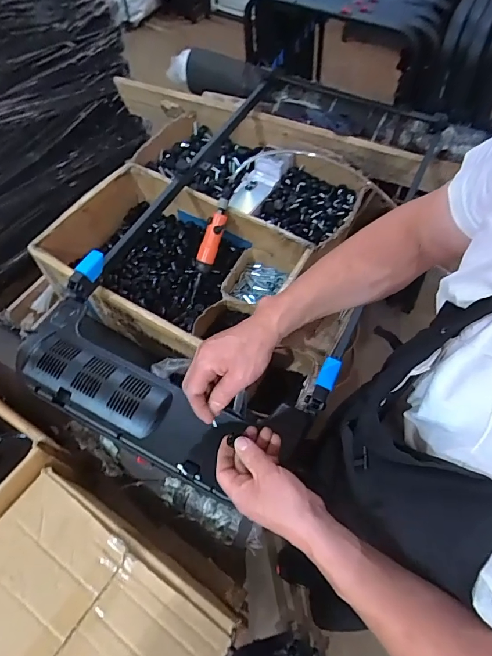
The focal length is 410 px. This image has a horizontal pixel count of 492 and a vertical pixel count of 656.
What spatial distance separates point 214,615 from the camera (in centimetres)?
50.2

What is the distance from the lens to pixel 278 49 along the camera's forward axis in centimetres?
135.5

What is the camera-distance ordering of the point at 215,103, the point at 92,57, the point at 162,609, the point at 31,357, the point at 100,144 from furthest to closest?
the point at 100,144 → the point at 92,57 → the point at 215,103 → the point at 31,357 → the point at 162,609

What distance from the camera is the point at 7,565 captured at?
0.525 metres

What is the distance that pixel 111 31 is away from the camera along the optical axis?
1.491 m

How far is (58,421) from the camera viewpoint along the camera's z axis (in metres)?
0.669

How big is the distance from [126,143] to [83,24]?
423mm

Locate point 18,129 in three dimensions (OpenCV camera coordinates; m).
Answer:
(-0.788, -0.689, 1.414)

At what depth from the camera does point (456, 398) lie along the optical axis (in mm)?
339

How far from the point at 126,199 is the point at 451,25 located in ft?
2.868

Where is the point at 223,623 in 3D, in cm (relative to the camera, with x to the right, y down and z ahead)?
(-2.7, 35.7, 49.4)

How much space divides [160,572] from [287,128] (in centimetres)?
105.4

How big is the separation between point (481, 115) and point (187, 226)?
796mm

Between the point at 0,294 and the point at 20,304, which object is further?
the point at 0,294

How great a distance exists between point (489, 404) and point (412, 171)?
3.009 ft

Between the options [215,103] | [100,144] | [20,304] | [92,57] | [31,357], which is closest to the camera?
[31,357]

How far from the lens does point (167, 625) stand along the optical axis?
0.496m

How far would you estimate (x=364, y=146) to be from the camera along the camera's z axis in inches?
41.65

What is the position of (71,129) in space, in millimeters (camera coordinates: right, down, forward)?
(-674, -765, 1576)

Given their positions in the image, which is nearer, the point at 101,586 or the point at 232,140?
the point at 101,586

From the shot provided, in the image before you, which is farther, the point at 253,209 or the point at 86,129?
the point at 86,129

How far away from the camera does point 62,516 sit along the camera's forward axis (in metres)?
0.559

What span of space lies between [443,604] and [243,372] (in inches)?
12.38
